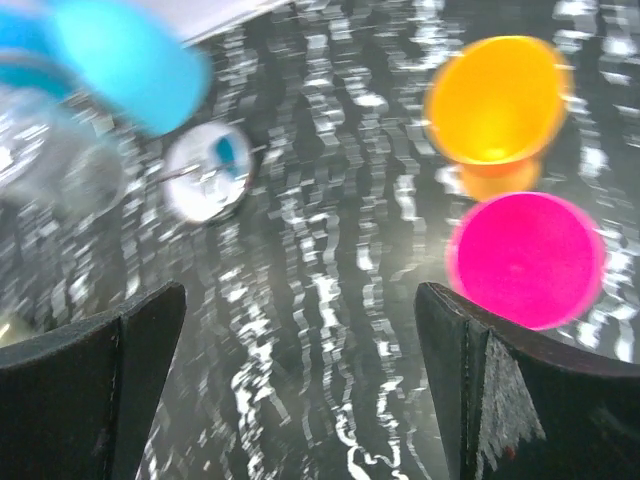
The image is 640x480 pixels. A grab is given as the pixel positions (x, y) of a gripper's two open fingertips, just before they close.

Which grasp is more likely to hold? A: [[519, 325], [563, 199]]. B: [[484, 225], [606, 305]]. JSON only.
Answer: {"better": "A", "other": "finger_hits_object"}

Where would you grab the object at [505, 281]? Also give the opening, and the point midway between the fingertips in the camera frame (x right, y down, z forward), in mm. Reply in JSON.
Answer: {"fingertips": [[511, 323], [560, 198]], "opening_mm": 88, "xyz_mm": [142, 12, 258]}

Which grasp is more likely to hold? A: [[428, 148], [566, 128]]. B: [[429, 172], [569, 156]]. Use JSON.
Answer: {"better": "A", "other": "off_balance"}

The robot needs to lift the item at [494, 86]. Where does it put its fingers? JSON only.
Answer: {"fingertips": [[429, 132], [564, 114]]}

